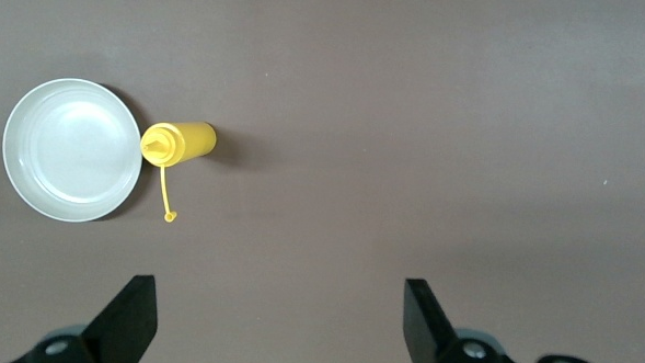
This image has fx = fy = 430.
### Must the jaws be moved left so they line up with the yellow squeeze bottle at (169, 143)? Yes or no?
Yes

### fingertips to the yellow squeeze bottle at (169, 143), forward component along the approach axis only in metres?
Around 0.285 m

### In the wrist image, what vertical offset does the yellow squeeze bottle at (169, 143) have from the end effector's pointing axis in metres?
Up by 0.017 m

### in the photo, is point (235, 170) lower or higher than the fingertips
Higher

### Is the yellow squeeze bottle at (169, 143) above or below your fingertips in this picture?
Above

